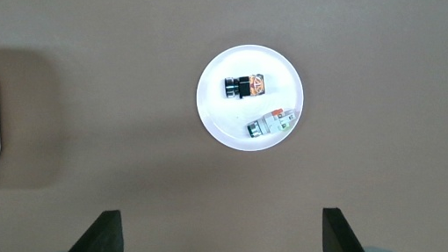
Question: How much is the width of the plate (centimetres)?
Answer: 18.3 cm.

